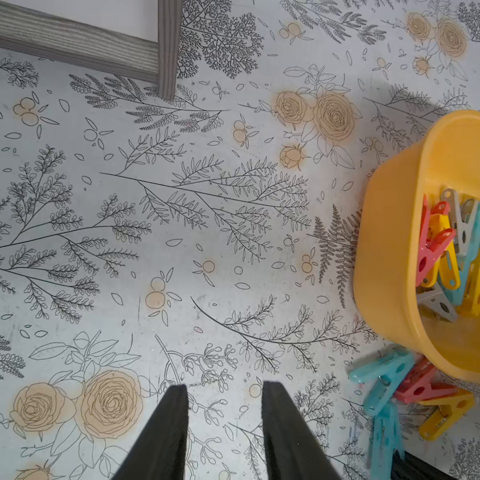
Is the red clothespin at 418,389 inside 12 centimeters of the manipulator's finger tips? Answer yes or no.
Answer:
no
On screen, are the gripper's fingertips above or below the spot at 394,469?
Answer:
above
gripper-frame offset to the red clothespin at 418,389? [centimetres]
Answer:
15.9 centimeters to the right, then 10.9 centimeters down, then 8.0 centimeters forward
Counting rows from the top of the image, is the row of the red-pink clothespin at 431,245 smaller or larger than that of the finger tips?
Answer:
smaller
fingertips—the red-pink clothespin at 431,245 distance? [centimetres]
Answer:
roughly 20.9 centimeters
